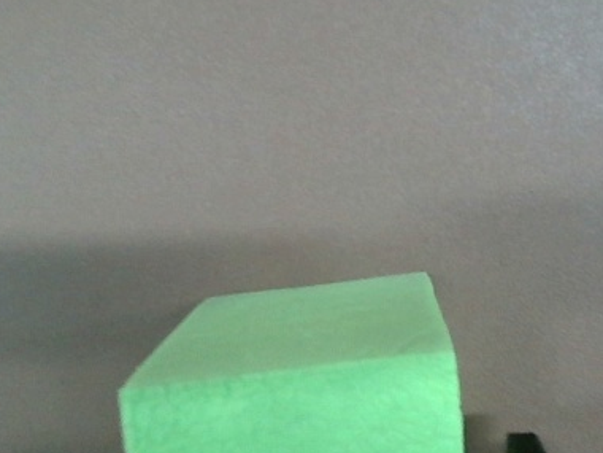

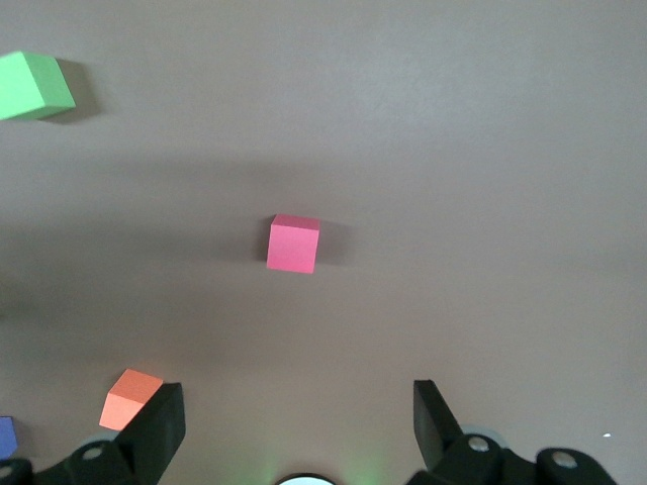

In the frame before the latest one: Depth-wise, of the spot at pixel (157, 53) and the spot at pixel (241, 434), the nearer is the spot at pixel (241, 434).
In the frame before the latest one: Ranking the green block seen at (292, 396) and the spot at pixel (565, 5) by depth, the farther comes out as the spot at pixel (565, 5).
